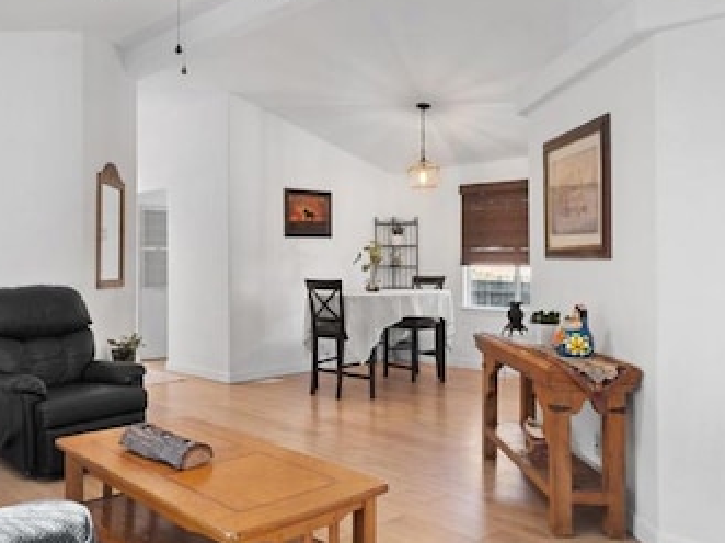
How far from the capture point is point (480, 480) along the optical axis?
12.8 feet

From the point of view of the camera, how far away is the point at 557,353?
334cm

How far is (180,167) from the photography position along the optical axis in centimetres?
691

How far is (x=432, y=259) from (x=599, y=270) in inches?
183

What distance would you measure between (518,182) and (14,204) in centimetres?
516

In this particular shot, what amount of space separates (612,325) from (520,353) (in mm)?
426

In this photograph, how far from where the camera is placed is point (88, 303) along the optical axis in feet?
15.6

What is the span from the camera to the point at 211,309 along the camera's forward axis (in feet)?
21.8

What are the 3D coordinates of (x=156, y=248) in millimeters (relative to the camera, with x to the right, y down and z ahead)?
(-2456, -273, 7897)

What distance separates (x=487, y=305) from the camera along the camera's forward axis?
7.97 m

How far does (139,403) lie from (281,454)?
64.8 inches

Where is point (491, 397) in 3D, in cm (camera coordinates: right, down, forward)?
(72, 73, 421)

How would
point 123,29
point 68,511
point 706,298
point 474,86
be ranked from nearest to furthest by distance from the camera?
point 68,511, point 706,298, point 123,29, point 474,86

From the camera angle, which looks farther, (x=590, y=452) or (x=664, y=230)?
(x=590, y=452)

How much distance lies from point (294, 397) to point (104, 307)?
1.85 metres

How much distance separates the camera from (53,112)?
4.44m

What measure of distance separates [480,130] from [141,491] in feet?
18.3

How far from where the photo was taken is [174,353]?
23.1 ft

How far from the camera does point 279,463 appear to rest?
257 centimetres

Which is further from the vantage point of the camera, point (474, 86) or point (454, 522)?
point (474, 86)

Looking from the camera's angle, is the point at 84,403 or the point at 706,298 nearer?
the point at 706,298

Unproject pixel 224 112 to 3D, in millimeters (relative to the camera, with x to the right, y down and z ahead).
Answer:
(-1330, -1518, 6426)

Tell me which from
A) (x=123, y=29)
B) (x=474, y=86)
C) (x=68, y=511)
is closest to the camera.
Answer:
(x=68, y=511)
